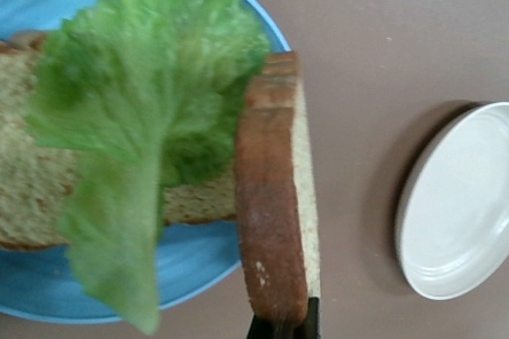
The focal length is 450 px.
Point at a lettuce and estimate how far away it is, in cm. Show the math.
Location: (141, 104)
Edge pixels: (34, 86), (223, 170)
Span in the image = √((223 − 34)² + (170 − 86)²) = 207 px
Physical span ≈ 9.1 cm
Distance from the camera = focal length × physical span ÷ span in the image = 450 × 9.1 ÷ 207 = 19.8 cm
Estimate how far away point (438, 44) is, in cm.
35.9
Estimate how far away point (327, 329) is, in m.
0.394
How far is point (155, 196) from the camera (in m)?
0.189
